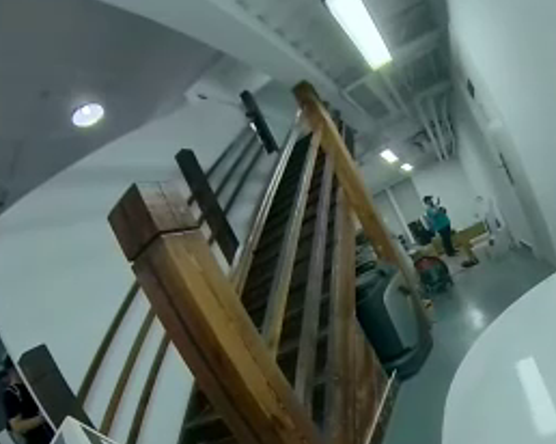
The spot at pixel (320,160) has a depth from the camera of 249.7 centimeters.
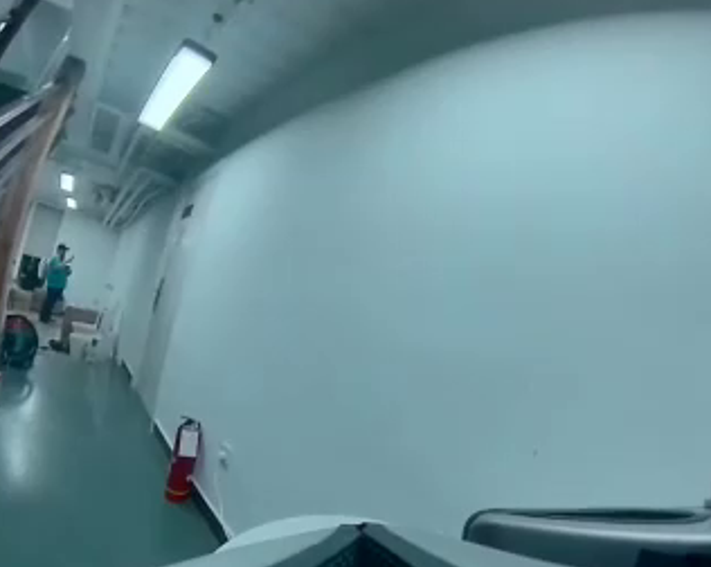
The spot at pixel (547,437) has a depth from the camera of 57.0 centimeters.
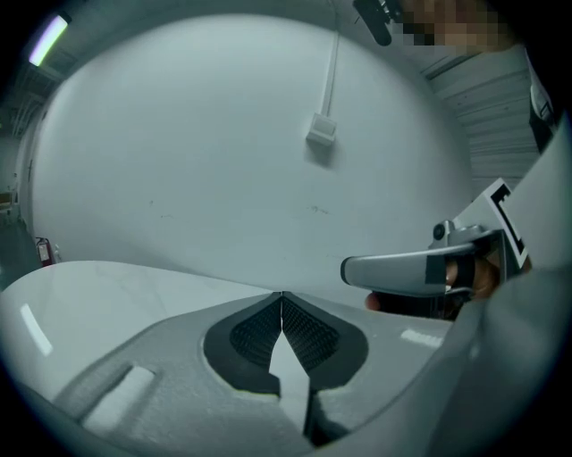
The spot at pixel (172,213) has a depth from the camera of 37.2 centimeters.
